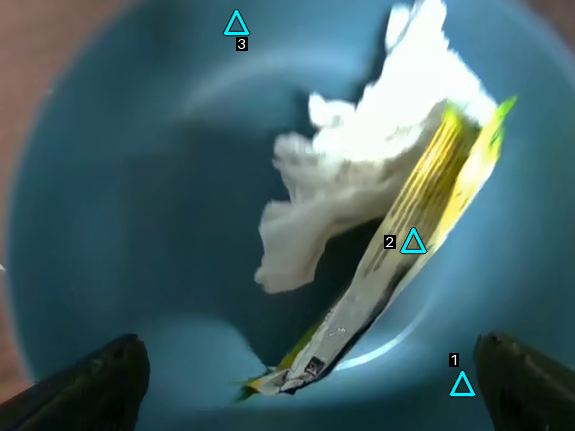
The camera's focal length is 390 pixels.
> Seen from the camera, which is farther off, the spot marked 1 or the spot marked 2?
The spot marked 1 is more distant.
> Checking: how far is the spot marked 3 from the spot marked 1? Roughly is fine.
Roughly 16 centimetres in a straight line.
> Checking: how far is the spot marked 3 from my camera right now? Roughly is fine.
About 16 centimetres from the camera.
